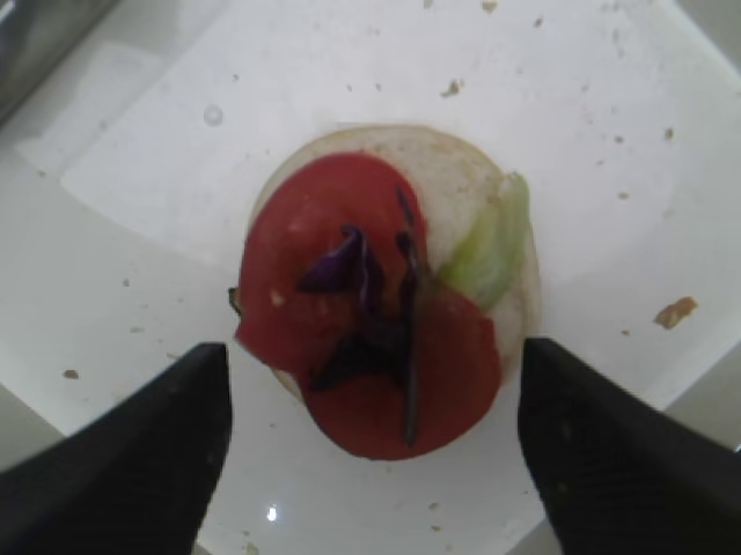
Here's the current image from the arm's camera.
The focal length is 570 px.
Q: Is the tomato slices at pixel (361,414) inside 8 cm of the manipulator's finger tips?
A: yep
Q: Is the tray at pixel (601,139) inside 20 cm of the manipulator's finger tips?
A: yep
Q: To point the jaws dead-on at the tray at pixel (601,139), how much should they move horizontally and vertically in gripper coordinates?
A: 6.9 cm to the right, 3.9 cm up
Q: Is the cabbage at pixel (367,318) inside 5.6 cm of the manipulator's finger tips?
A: yep
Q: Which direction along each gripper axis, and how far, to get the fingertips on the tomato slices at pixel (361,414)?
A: 0.4 cm to the left, 3.1 cm down, 3.0 cm forward
